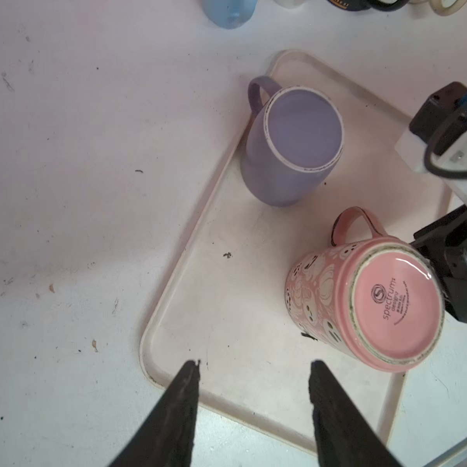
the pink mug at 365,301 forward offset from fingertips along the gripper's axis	6.7 cm.
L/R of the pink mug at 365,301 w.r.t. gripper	Right.
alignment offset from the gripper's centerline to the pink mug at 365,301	7.2 cm right, then 2.4 cm down.
